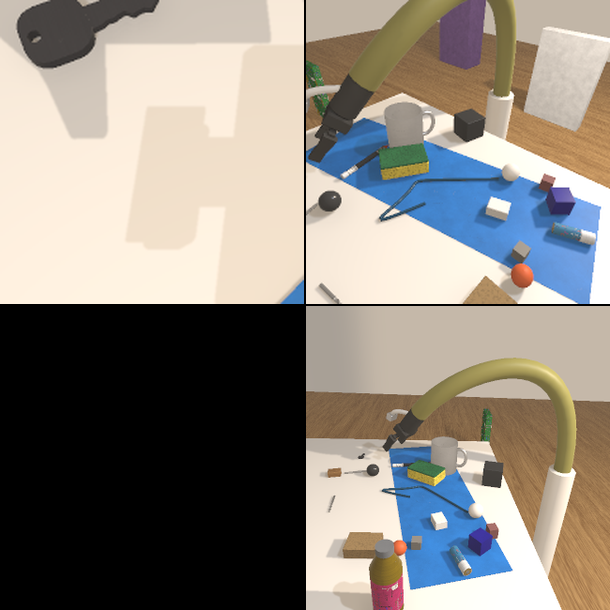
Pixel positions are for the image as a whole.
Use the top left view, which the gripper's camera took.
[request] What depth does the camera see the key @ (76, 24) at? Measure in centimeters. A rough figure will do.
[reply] The key @ (76, 24) sits about 18cm away.
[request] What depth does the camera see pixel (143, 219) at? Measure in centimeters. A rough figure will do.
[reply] Pixel (143, 219) sits about 15cm away.
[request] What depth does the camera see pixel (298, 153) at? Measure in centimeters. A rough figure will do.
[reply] Pixel (298, 153) sits about 15cm away.
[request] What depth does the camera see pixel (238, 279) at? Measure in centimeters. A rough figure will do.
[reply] Pixel (238, 279) sits about 14cm away.
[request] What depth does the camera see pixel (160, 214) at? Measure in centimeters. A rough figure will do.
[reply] Pixel (160, 214) sits about 15cm away.
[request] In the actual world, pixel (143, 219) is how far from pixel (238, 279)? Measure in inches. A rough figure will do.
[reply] Estimated: 1in.
